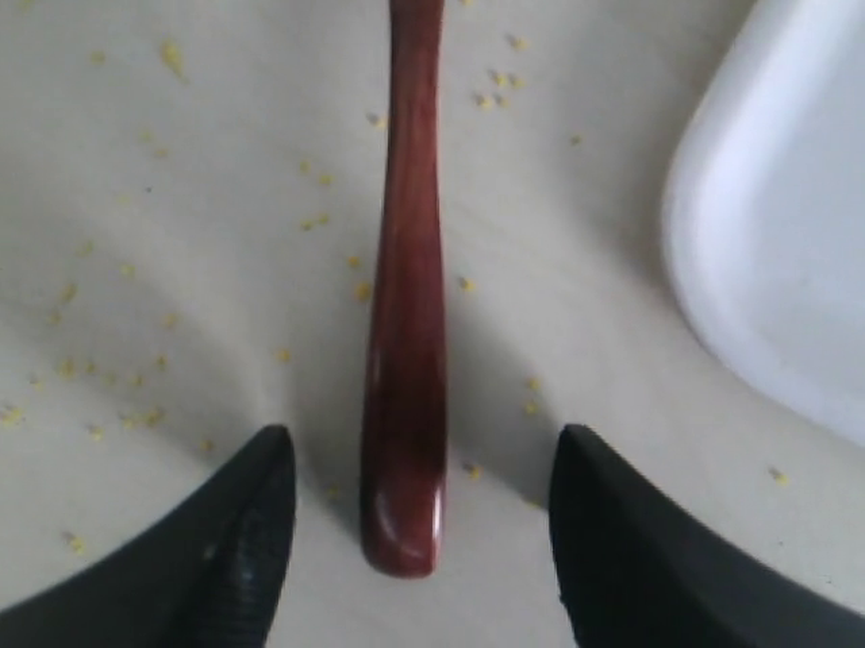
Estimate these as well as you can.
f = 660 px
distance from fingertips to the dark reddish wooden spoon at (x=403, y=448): 0.6 cm.
